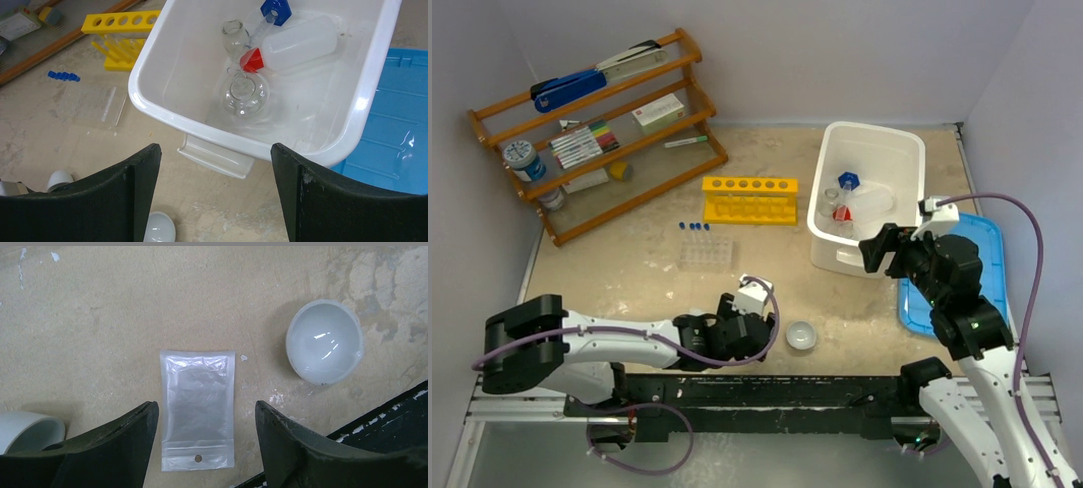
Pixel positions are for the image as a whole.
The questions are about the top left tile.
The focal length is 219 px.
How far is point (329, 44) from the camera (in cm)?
33.2
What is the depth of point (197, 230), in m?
0.347
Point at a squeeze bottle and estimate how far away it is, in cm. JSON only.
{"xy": [298, 43], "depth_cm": 33.8}
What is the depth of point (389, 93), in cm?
32.4
